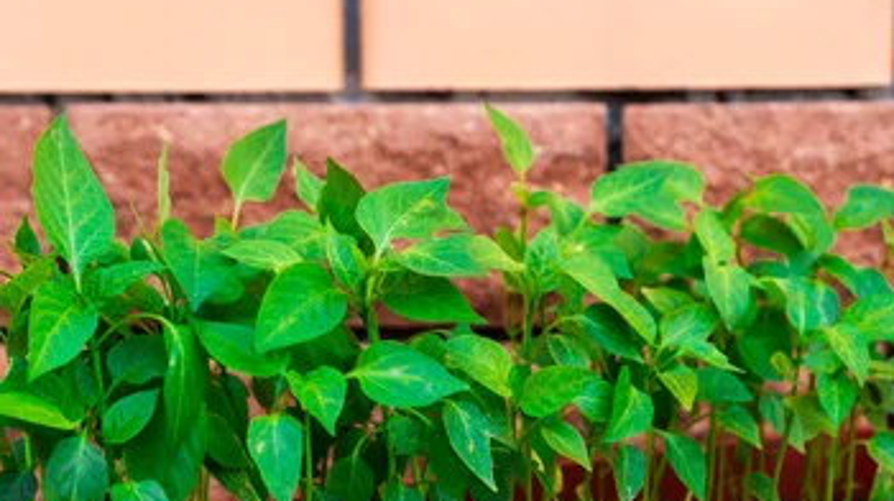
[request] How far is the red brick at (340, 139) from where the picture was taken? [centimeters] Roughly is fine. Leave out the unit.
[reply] 120
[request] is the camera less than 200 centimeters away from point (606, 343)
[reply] Yes
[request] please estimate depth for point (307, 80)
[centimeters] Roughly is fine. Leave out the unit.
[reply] 119
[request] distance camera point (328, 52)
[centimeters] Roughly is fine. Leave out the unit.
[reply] 119
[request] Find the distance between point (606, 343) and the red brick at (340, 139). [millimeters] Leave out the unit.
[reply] 276
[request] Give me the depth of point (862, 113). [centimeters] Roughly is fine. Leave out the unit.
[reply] 122
